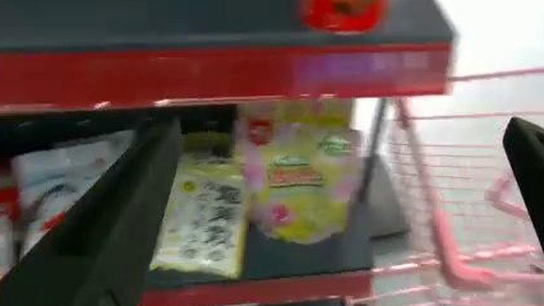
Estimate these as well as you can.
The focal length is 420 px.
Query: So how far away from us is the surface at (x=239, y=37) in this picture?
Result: 12 inches.
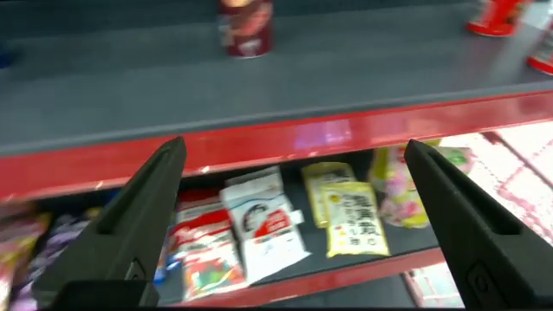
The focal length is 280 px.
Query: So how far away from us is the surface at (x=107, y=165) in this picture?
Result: 10 inches.
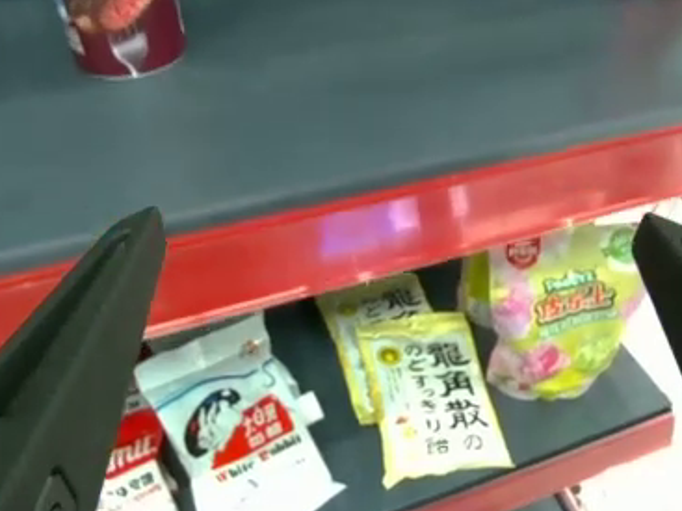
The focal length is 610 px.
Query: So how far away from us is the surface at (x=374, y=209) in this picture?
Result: 11 inches.
